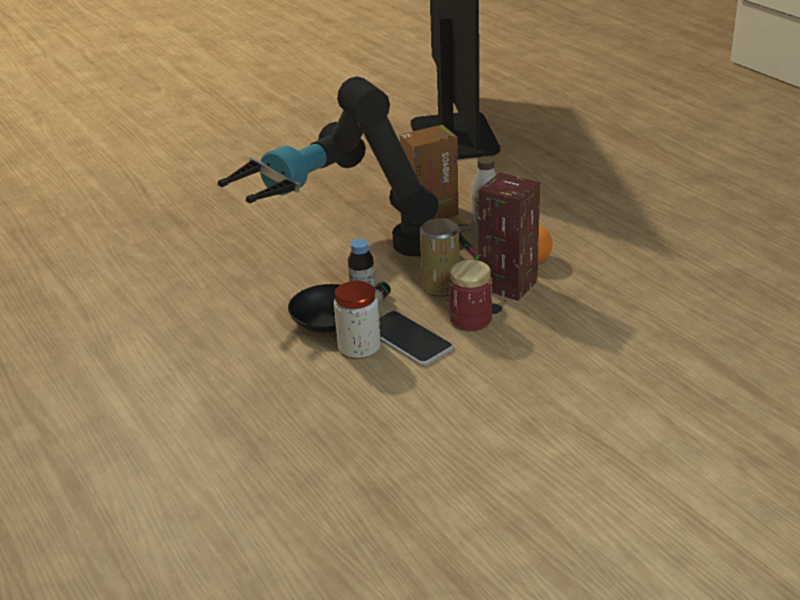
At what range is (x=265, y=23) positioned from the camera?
10.129ft

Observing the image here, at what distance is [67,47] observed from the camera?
9.836 ft

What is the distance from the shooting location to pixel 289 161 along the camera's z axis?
184.0cm

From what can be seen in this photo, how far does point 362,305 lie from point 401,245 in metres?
0.33

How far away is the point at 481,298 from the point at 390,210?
17.82 inches

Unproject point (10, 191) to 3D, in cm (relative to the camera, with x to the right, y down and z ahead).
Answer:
(-81.8, -22.8, 228.7)

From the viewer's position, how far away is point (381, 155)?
1.87 meters

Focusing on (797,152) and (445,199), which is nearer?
(445,199)

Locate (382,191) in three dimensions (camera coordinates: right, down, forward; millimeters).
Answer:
(-36, -220, 2211)

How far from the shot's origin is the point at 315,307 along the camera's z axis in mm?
1859

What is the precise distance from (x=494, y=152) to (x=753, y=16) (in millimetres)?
771

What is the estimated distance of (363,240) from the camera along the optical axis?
1.85 metres

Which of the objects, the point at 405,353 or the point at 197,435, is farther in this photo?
the point at 405,353

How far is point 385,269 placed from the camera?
77.22 inches

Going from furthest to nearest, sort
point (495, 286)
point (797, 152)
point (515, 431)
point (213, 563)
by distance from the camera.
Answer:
point (797, 152), point (495, 286), point (515, 431), point (213, 563)

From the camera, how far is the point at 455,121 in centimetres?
245.3

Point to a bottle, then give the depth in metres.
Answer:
(361, 262), 1.840 metres

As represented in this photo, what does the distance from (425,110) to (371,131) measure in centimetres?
72.4

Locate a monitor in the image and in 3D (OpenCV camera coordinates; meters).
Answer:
(458,78), at (0.120, -0.456, 2.241)
